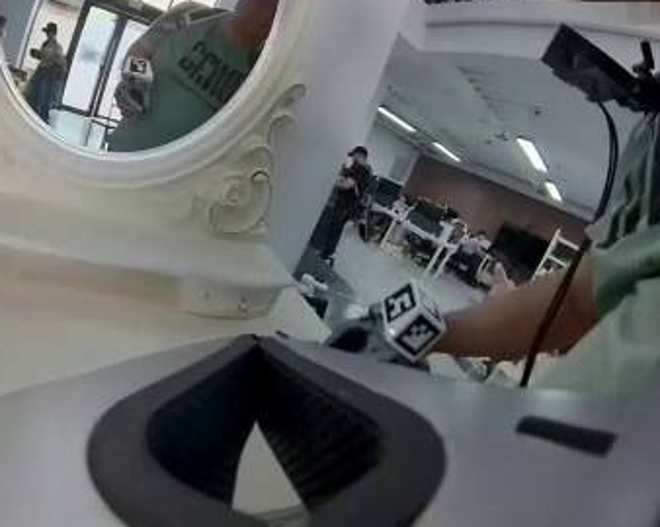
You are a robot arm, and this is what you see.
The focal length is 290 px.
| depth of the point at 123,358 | 31.9 centimeters |
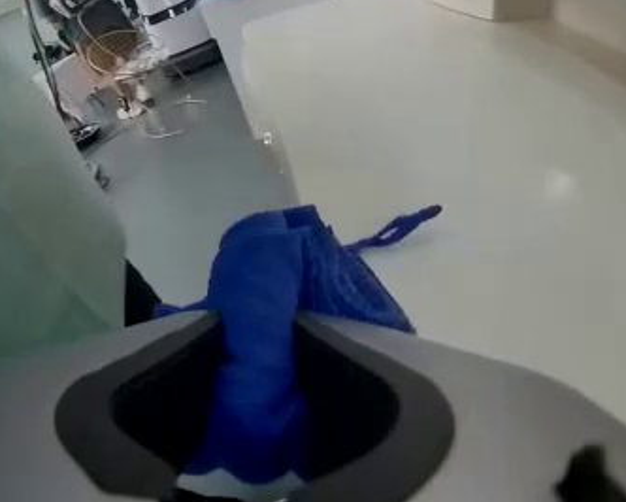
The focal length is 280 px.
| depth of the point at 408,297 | 12.8 centimeters |
